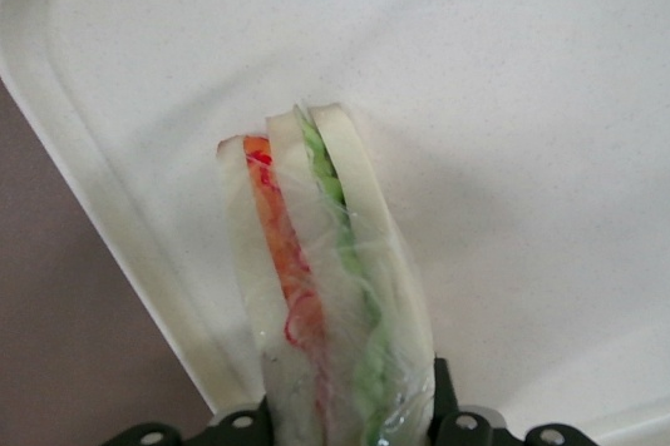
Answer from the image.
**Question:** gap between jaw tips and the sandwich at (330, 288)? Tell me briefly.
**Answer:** Distance from the claw tips to the sandwich at (330, 288) is estimated at 2.1 in.

